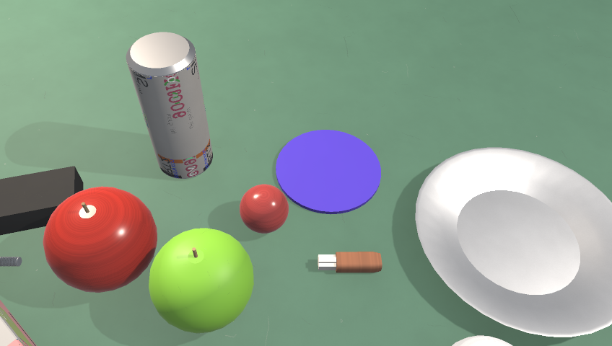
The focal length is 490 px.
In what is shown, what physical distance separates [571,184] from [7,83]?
599 millimetres

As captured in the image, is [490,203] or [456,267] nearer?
[456,267]

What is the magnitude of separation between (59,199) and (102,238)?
102mm

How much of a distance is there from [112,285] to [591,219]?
0.41 m

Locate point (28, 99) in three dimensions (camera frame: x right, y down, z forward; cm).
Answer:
(-30.0, -7.9, 52.8)

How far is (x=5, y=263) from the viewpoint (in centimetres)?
39.6

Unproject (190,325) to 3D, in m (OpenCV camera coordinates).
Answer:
(-0.080, 0.106, 0.338)

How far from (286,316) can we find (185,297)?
93mm

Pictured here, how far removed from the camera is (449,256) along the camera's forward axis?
1.359 ft

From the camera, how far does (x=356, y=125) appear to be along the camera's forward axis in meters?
0.52

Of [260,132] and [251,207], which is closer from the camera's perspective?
[251,207]

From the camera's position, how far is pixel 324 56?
1.948 ft

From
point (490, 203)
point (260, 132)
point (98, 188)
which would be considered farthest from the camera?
point (260, 132)

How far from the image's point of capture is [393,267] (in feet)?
1.38

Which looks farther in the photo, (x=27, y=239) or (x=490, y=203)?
(x=490, y=203)

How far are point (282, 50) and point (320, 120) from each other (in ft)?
0.41

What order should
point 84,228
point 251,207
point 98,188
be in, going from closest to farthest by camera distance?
point 84,228
point 98,188
point 251,207

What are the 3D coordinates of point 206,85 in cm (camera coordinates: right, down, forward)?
(-11.3, -9.9, 55.3)

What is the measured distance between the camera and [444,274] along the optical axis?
395mm

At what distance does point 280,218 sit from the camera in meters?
0.41

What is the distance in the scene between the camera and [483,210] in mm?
455

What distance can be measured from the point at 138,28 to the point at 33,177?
262mm

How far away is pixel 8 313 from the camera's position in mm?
363
